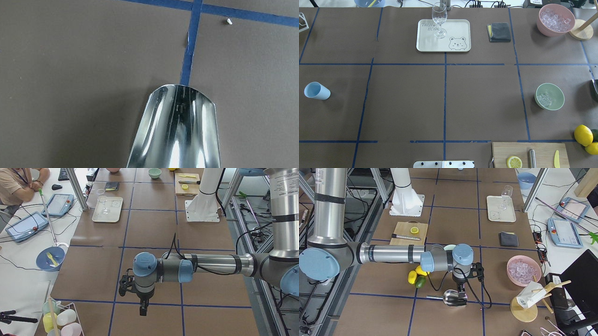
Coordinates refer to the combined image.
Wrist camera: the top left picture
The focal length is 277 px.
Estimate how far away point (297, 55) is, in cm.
30.8
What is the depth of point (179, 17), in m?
0.312
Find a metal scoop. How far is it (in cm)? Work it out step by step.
Pixel: (172, 160)
Opposite edges: (132, 146), (219, 146)
Size in pixels = 219 - 132 = 87 px
Actual size ≈ 9.2 cm
Depth = focal length × actual size / size in pixels = 277 × 9.2 / 87 = 29.3 cm
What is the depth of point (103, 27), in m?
0.315
